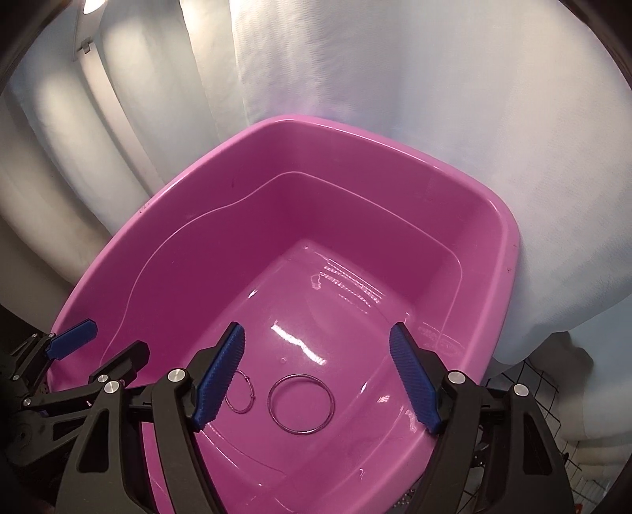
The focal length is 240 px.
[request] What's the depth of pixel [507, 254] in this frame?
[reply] 111 mm
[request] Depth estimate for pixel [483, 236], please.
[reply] 142 mm
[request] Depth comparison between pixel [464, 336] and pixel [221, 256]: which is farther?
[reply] pixel [221, 256]
